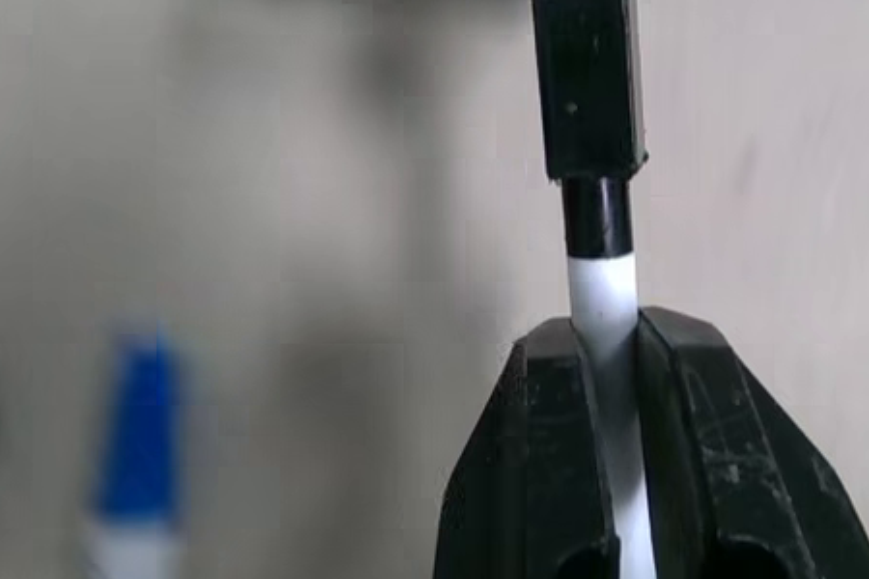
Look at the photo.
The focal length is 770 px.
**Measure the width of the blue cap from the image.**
The estimated width of the blue cap is 1.3 cm.

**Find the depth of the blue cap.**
The camera is separated from the blue cap by 14.6 cm.

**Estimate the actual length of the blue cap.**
The physical length of the blue cap comes to roughly 3.6 cm.

